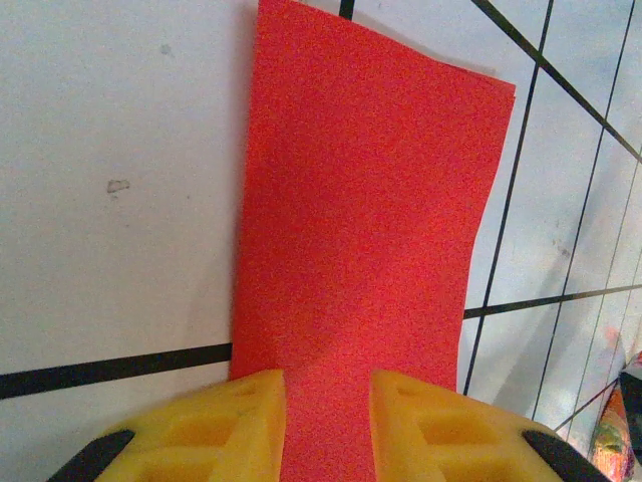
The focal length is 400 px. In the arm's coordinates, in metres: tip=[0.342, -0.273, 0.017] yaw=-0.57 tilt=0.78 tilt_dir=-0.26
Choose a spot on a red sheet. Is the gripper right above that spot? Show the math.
Red sheet: pixel (377, 138)
Going straight down, the gripper lands at: (309, 378)
Error right in the picture: about 0.021 m
Error up in the picture: about 0.058 m
Picture right, in the arm's axes = (cos(yaw), sin(yaw)) = (cos(-0.57), sin(-0.57)) = (0.842, -0.540)
Picture up, in the arm's axes = (-sin(yaw), cos(yaw)) = (0.540, 0.842)
Move = error right * picture right + error up * picture up = 0.021 * (0.842, -0.540) + 0.058 * (0.540, 0.842) = (0.049, 0.037) m
New position = tip + move = (0.342, -0.273) + (0.049, 0.037) = (0.391, -0.236) m
Distance to move = sqrt(0.049^2 + 0.037^2) = 0.061 m
Lined up (within 0.02 m)? 0.061 >= 0.02, so no
